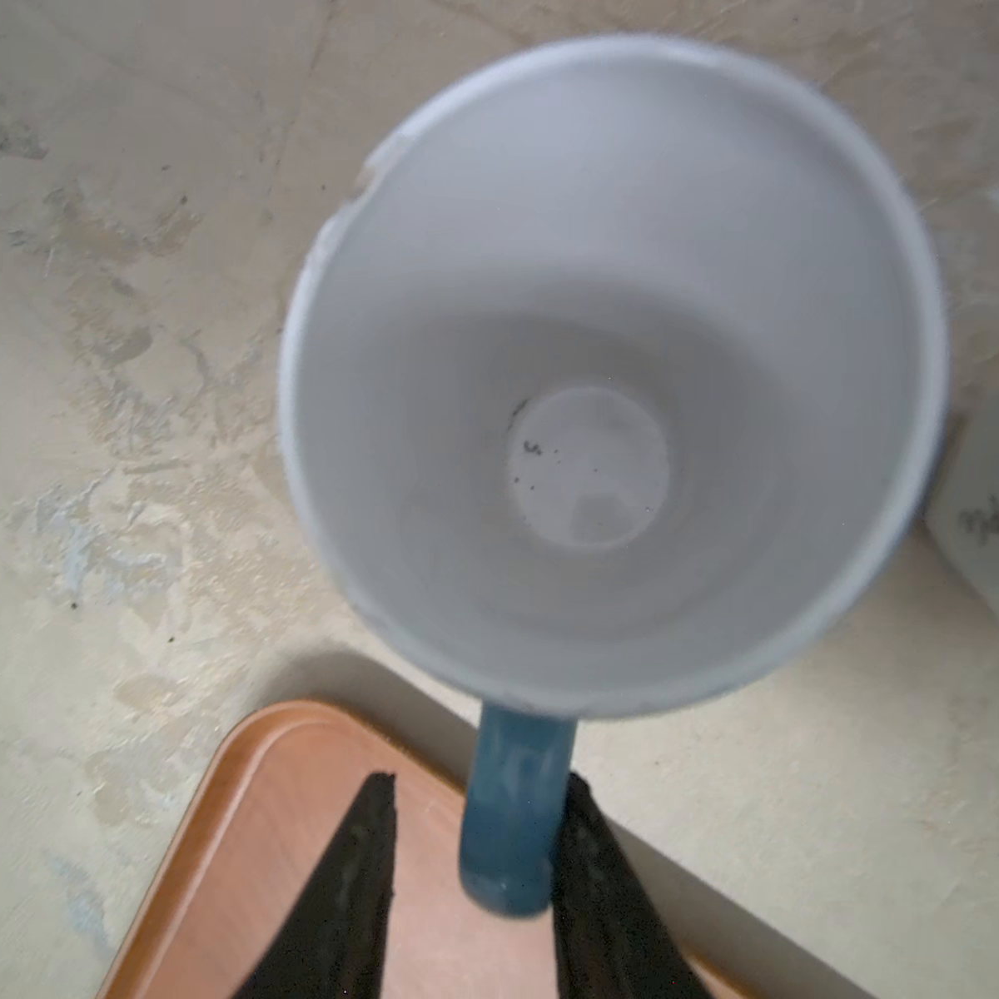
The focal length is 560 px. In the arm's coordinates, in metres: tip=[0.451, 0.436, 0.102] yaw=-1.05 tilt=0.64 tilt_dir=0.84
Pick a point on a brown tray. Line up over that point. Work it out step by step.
Brown tray: at (290, 767)
Spot straight below the gripper: (465, 813)
Error right in the image: about -0.076 m
Error up in the image: about -0.020 m (as if seen from straight overhead; perspective puts the point's pixel above the landing spot)
Image right, in the arm's axes = (cos(yaw), sin(yaw)) = (cos(-1.05), sin(-1.05)) = (0.498, -0.867)
Image up, in the arm's axes = (-sin(yaw), cos(yaw)) = (0.867, 0.498)
Move = error right * image right + error up * image up = -0.076 * (0.498, -0.867) + (-0.020) * (0.867, 0.498) = (-0.055, 0.056) m
Target = tip + move = (0.451, 0.436) + (-0.055, 0.056) = (0.396, 0.492) m
Distance to move = sqrt((-0.055)^2 + 0.056^2) = 0.078 m
Already lined up (within 0.02 m)? 0.078 >= 0.02, so no
